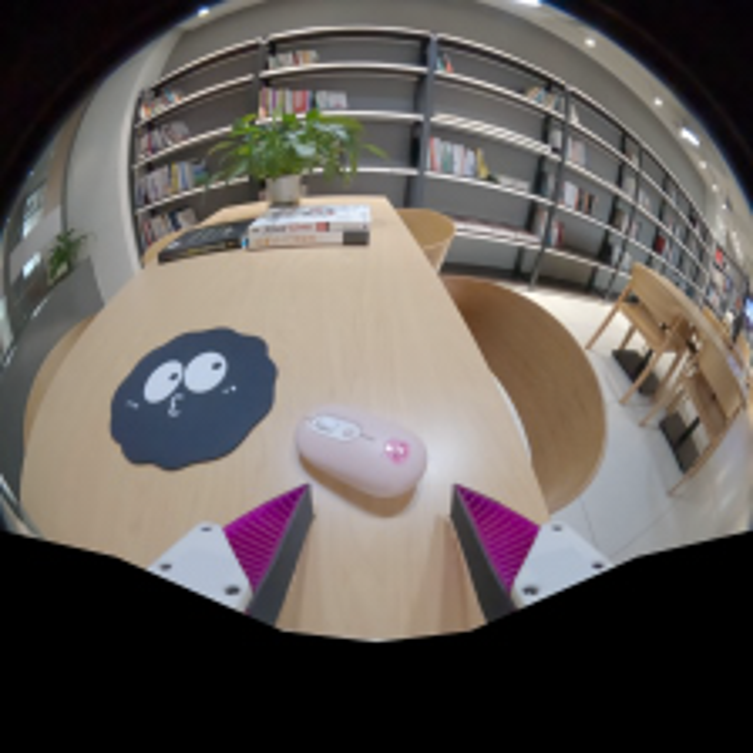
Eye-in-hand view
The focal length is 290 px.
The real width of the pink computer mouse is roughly five centimetres.
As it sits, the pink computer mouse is four centimetres tall.
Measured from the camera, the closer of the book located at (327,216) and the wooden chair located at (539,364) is the wooden chair.
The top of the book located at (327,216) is five centimetres above the table.
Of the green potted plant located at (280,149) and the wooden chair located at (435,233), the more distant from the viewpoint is the wooden chair.
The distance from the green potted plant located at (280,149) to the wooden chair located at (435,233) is fifty-nine centimetres.
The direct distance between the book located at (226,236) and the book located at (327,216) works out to twenty-four centimetres.
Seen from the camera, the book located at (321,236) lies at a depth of fifty-six centimetres.
